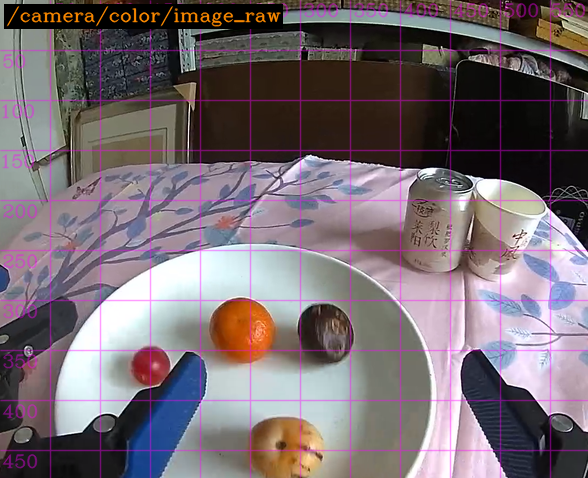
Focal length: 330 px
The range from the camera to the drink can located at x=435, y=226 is 271 millimetres.
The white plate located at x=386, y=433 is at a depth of 160 millimetres.
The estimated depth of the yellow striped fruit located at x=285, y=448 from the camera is 139 millimetres.
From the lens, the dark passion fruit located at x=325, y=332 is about 210 millimetres away.
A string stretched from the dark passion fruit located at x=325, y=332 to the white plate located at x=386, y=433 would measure 77 millimetres.
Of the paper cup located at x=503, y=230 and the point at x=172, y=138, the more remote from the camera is the point at x=172, y=138.
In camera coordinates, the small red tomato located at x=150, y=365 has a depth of 194 millimetres.
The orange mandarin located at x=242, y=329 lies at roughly 206 millimetres from the camera.
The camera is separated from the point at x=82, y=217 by 446 millimetres.
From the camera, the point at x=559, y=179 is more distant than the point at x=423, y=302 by 520 millimetres.
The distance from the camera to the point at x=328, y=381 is 207 millimetres.
